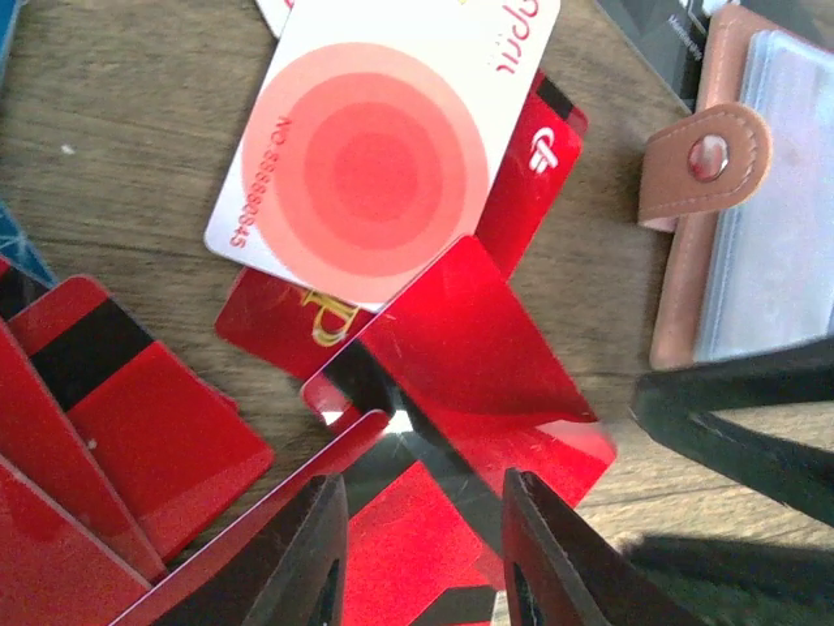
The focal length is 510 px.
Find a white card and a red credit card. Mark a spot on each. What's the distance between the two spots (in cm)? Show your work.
White card: pixel (369, 155), depth ~ 10.8 cm
Red credit card: pixel (170, 442), depth ~ 10.0 cm
Gap across the image ~ 7.0 cm
Depth gap = 10.8 - 10.0 = 0.8 cm
Total distance = sqrt(gap across the image**2 + depth gap**2) = sqrt(7.0**2 + 0.8**2) = 7.0 cm
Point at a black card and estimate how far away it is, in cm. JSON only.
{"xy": [665, 29], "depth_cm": 13.7}
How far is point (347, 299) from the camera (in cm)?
11.1
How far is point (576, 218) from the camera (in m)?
0.135
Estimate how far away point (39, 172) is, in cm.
8.8
